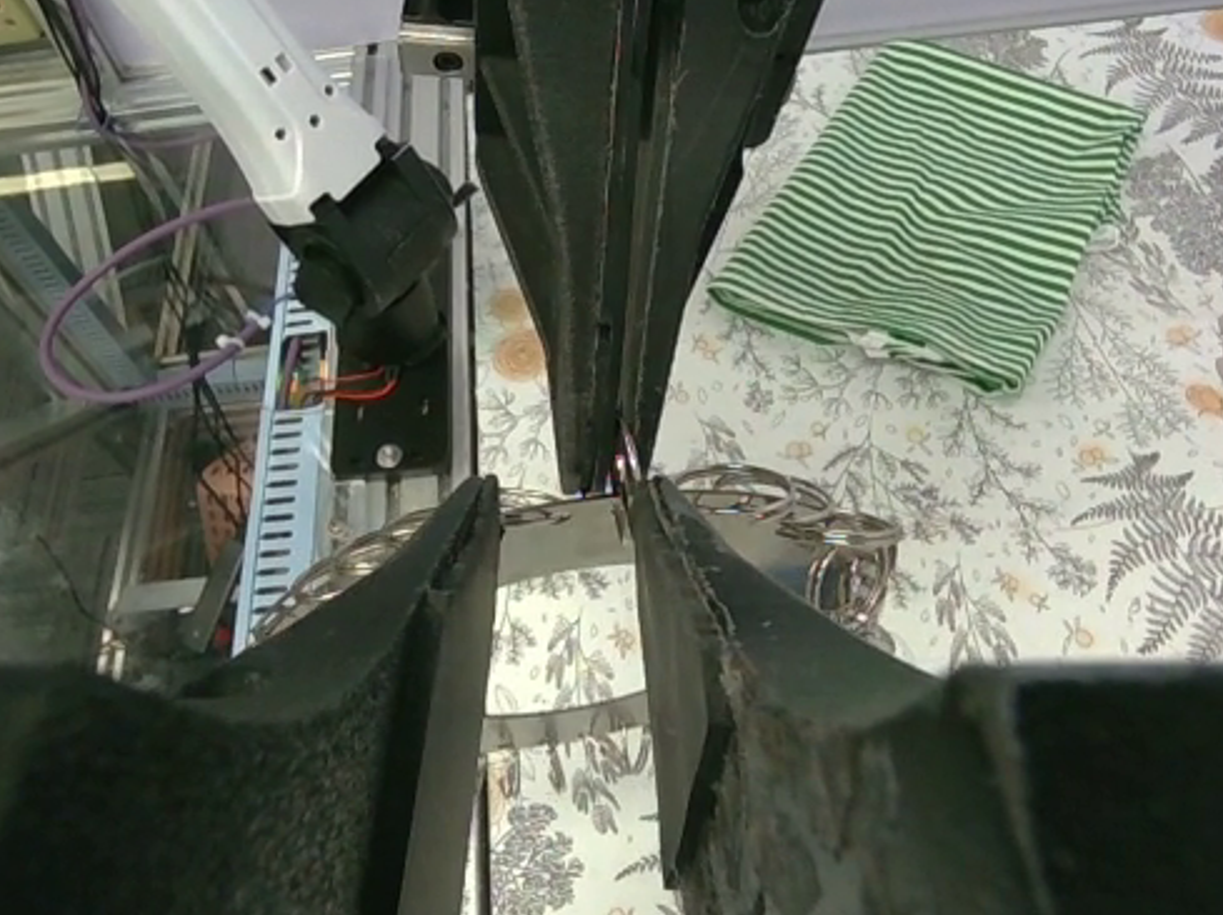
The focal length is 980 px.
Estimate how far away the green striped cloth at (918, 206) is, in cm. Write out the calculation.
Real span ≈ 18.6 cm
Edges: (796, 167), (1079, 259)
Apparent span = √((1079 − 796)² + (259 − 167)²) = 298 px
Depth = focal length × real span ÷ apparent span = 980 × 18.6 ÷ 298 = 61.2 cm
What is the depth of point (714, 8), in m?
0.136
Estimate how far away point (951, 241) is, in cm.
61.9
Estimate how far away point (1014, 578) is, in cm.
50.7
